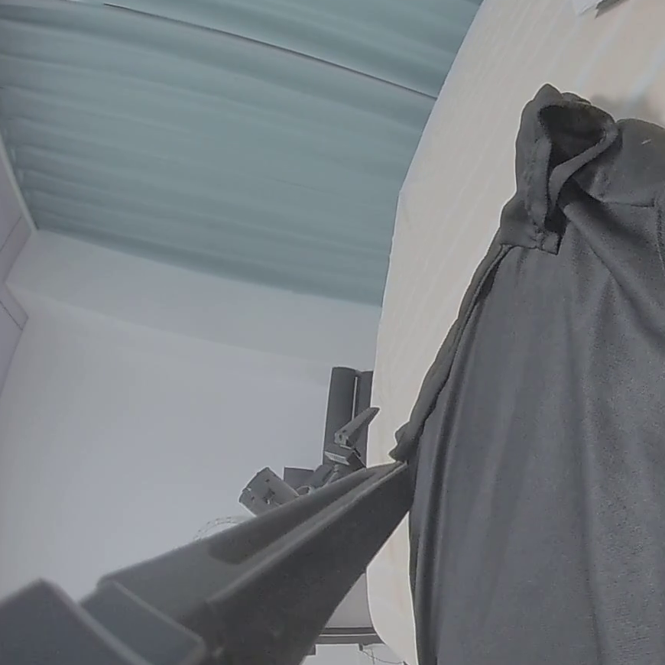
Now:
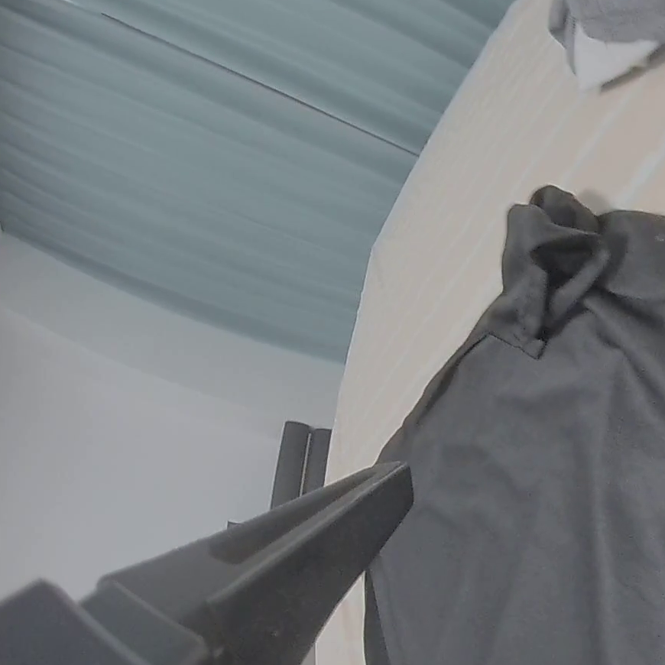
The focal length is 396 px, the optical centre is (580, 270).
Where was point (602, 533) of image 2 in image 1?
[591, 445]
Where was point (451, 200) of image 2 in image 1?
[467, 137]
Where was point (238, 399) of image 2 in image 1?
[284, 350]
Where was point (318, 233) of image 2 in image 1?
[347, 183]
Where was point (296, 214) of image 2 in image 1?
[324, 166]
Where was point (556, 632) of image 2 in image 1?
[554, 542]
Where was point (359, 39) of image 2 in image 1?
out of view
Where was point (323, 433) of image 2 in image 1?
[367, 375]
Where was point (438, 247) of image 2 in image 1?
[457, 184]
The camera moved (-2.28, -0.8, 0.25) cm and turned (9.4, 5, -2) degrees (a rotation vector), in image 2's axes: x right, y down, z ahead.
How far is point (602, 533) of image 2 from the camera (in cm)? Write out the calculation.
In image 1: (591, 445)
Lens distortion: too large to triangulate
Depth ≈ 15.6 cm
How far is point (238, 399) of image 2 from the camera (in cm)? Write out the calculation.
In image 1: (284, 350)
Lens distortion: too large to triangulate
Depth ≈ 176.8 cm
